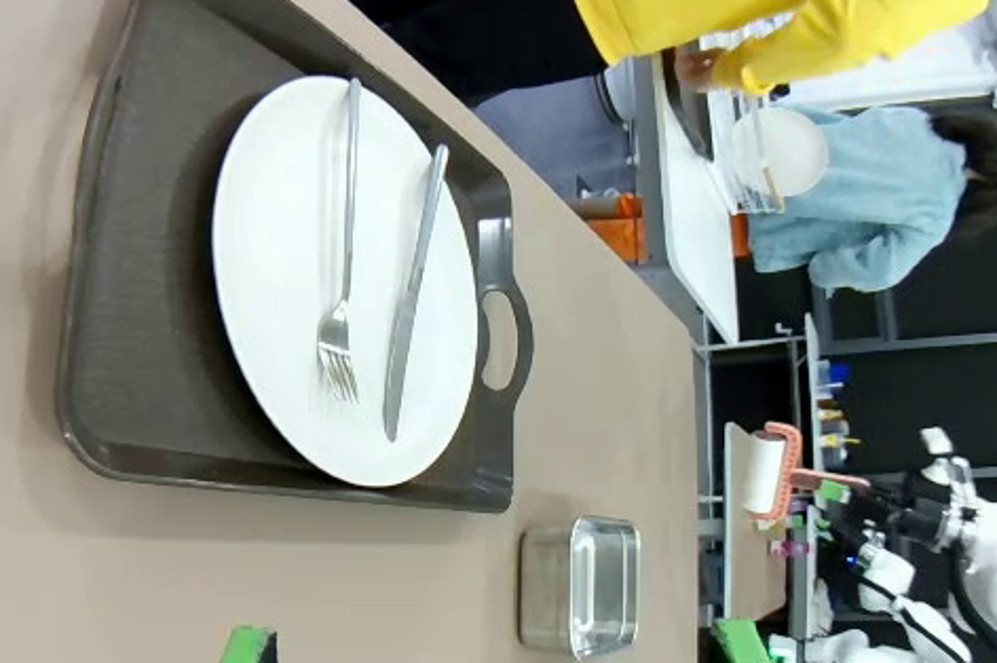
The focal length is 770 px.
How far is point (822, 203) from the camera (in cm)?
182.4
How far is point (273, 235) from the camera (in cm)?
40.1
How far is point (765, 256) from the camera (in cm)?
206.1
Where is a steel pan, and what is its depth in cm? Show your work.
Location: (577, 590)
Endpoints: (579, 518), (579, 659)
Size in the image = 659 − 518 = 141 px
True size ≈ 12.1 cm
Depth = focal length × true size ÷ size in the image = 770 × 12.1 ÷ 141 = 66.1 cm
